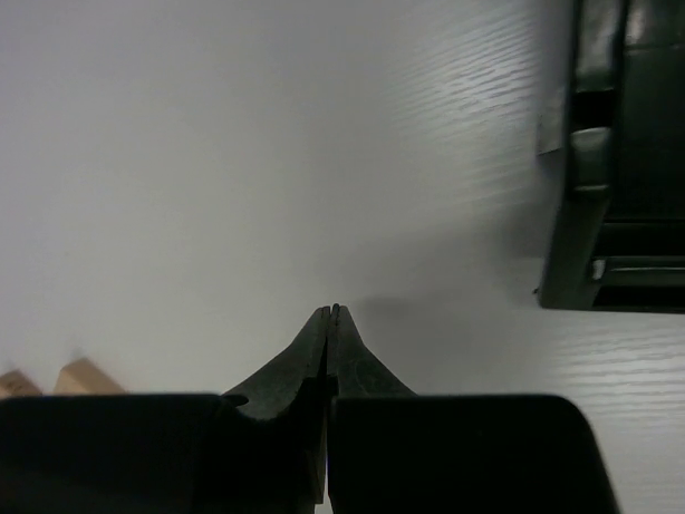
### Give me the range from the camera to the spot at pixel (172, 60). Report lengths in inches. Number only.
7.8

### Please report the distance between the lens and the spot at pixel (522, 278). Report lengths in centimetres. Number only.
16.7

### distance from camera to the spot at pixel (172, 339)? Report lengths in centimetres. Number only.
22.9

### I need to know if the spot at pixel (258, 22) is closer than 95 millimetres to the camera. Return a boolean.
false

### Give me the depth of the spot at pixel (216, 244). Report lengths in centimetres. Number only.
20.9

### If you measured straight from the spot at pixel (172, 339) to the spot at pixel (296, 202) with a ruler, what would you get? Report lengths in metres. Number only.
0.103

